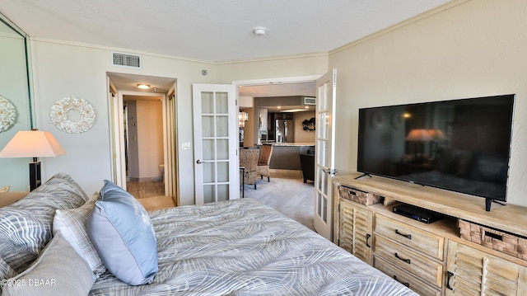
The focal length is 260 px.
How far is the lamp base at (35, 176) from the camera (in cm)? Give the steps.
Edges: (34, 161), (34, 189)
Actual size ≈ 25.4 cm
Apparent size = 189 − 161 = 28 px
Distance = focal length × actual size ÷ apparent size = 260 × 25.4 ÷ 28 = 235.9 cm
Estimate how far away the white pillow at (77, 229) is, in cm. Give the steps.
Edges: (90, 197), (98, 277)
Actual size ≈ 33.8 cm
Apparent size = √((98 − 90)² + (277 − 197)²) = 80 px
Distance = focal length × actual size ÷ apparent size = 260 × 33.8 ÷ 80 = 109.8 cm
